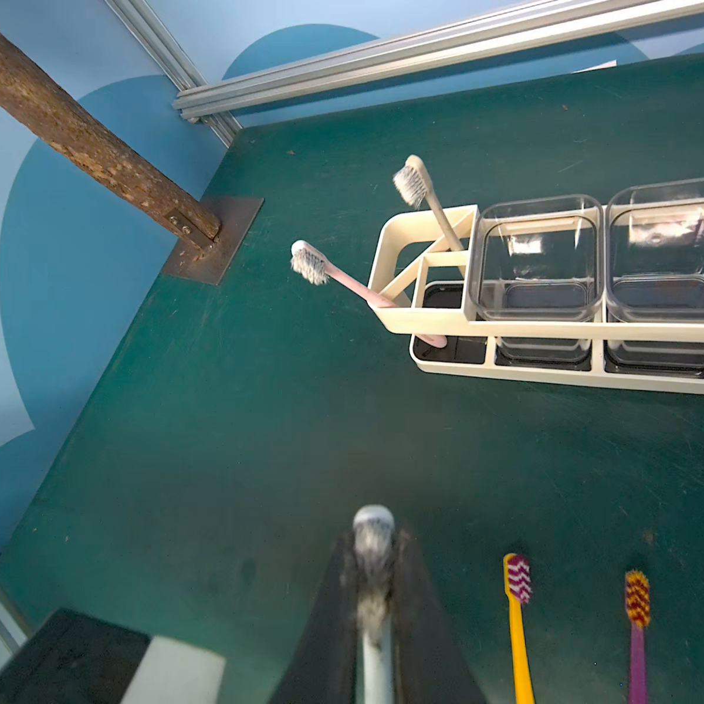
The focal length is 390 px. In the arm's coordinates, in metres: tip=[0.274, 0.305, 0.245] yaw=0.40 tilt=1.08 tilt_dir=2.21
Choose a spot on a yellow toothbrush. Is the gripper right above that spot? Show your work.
Yellow toothbrush: at (517, 565)
Where the gripper would land: (504, 582)
Gap right in the picture ≈ 0.009 m
Gap up in the picture ≈ 0.009 m
Picture right, in the arm's axes = (cos(yaw), sin(yaw)) = (cos(0.40), sin(0.40)) = (0.921, 0.389)
Picture up, in the arm's axes = (-sin(yaw), cos(yaw)) = (-0.389, 0.921)
Move = gap right × picture right + gap up × picture up = 0.009 × (0.921, 0.389) + 0.009 × (-0.389, 0.921) = (0.005, 0.012) m
Goal = tip + move = (0.274, 0.305) + (0.005, 0.012) = (0.279, 0.317) m
Distance to move = √(0.005² + 0.012²) = 0.013 m
Lined up (within 0.02 m)? 0.013 < 0.02, so yes
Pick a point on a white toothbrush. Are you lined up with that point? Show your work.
White toothbrush: at (314, 267)
Where the gripper would land: (504, 582)
Gap right in the picture ≈ -0.057 m
Gap up in the picture ≈ 0.142 m
Picture right, in the arm's axes = (cos(yaw), sin(yaw)) = (cos(0.40), sin(0.40)) = (0.921, 0.389)
Picture up, in the arm's axes = (-sin(yaw), cos(yaw)) = (-0.389, 0.921)
Move = gap right × picture right + gap up × picture up = -0.057 × (0.921, 0.389) + 0.142 × (-0.389, 0.921) = (-0.108, 0.109) m
Goal = tip + move = (0.274, 0.305) + (-0.108, 0.109) = (0.166, 0.414) m
Distance to move = √((-0.108)² + 0.109²) = 0.153 m
Lined up (within 0.02 m)? 0.153 ≥ 0.02, so no
